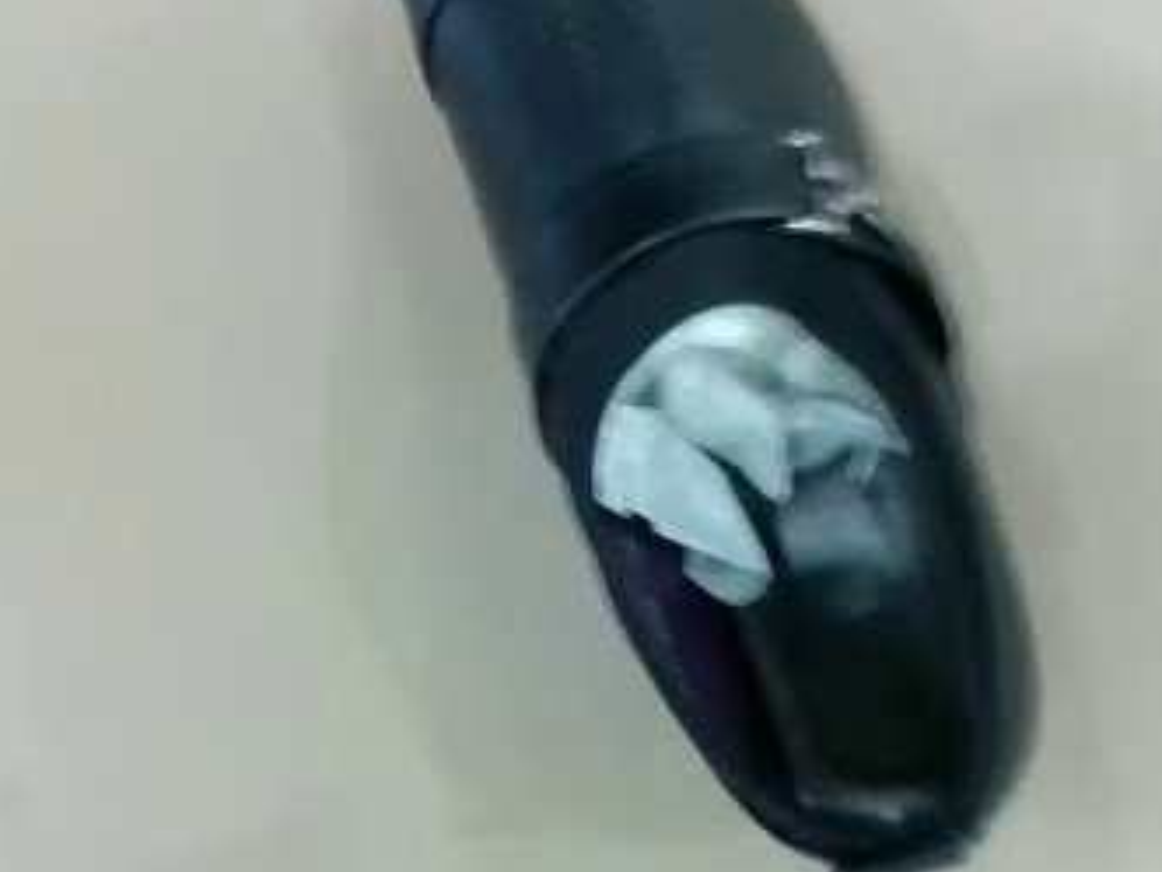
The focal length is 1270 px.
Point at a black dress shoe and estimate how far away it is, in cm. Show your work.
Location: (649, 110)
Edge pixels: (526, 364), (906, 240)
Size in the image = sqrt((906 - 526)**2 + (364 - 240)**2) = 400 px
True size ~ 7.3 cm
Distance from the camera = focal length * true size / size in the image = 1270 * 7.3 / 400 = 23.2 cm
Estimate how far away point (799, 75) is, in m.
0.243
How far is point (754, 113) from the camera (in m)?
0.228
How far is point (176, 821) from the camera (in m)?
0.360
